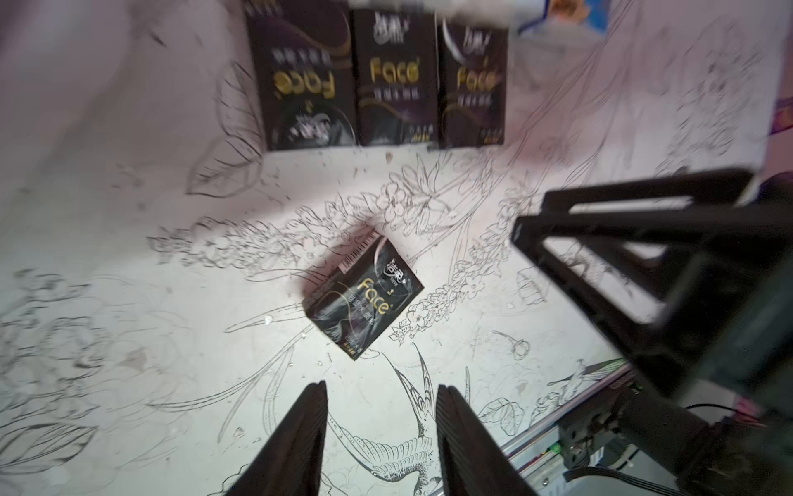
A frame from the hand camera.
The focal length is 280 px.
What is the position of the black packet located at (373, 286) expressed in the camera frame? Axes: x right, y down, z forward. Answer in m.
(-0.006, 0.024, 0.164)
